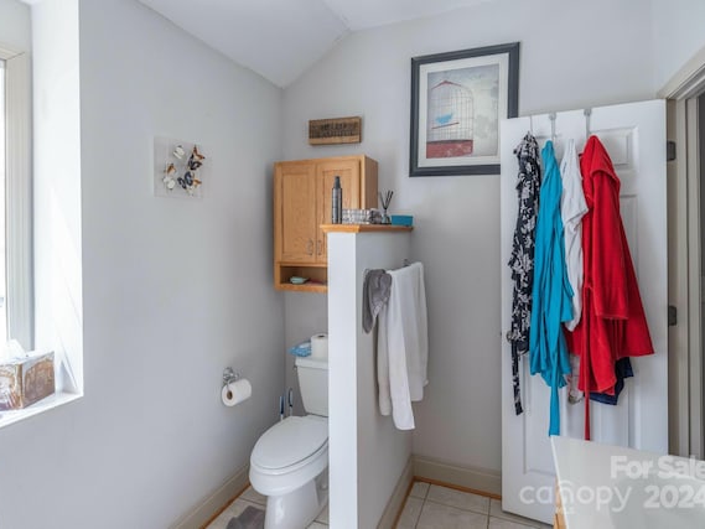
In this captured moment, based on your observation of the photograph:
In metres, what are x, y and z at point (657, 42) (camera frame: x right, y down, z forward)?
(1.43, -1.04, 1.89)

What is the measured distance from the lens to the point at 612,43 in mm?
1985

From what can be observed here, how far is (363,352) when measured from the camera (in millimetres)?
1610

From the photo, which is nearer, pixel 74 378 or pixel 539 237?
pixel 74 378

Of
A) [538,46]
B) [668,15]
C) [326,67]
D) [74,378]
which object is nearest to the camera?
[74,378]

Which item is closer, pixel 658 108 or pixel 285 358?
pixel 658 108

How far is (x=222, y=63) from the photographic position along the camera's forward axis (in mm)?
2075

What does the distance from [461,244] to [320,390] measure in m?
1.16

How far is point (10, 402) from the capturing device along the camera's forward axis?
4.33 ft

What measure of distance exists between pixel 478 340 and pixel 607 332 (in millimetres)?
654

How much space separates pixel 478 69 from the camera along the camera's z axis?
219 cm

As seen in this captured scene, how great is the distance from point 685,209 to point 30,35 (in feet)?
9.11

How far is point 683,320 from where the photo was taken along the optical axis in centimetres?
178

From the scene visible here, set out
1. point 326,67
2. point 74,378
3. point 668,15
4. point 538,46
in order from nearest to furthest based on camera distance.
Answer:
point 74,378, point 668,15, point 538,46, point 326,67

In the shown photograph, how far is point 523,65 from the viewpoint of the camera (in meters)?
2.13

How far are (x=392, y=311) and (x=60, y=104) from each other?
1.51 metres

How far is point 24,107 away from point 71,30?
1.13ft

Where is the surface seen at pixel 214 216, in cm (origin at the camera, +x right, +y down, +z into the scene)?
(-72, -25, 204)

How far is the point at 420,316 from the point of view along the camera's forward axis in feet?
6.73

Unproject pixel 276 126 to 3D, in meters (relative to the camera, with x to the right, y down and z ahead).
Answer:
(-0.50, -0.90, 2.56)

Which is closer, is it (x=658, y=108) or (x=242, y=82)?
(x=658, y=108)

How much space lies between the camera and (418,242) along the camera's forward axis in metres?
2.35

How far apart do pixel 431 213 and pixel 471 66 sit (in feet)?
2.73
